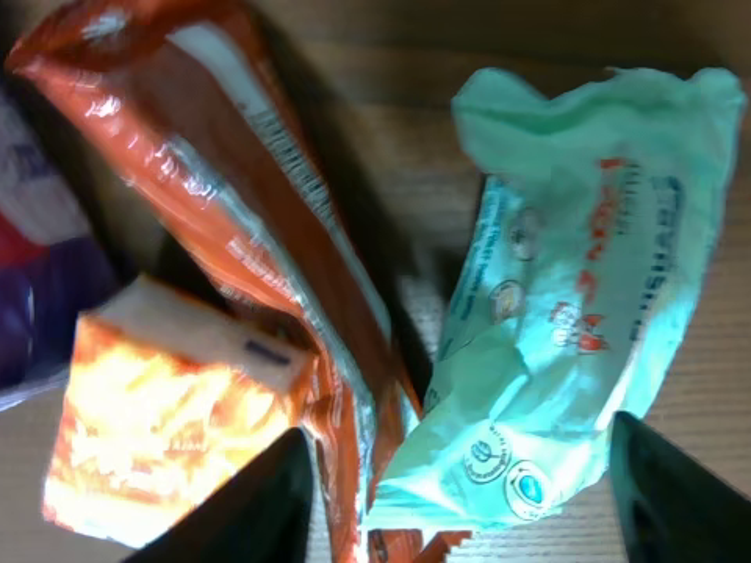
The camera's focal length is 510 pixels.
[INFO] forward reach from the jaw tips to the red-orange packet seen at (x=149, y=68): 32 mm
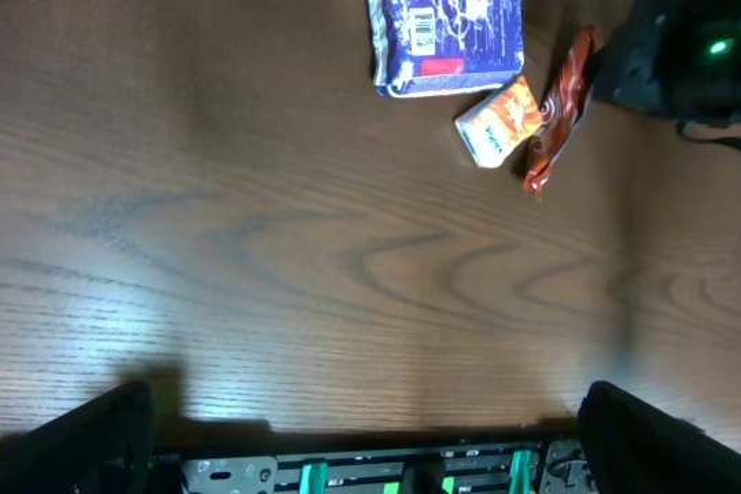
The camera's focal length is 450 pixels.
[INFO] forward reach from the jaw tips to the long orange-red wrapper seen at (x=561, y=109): 373 mm
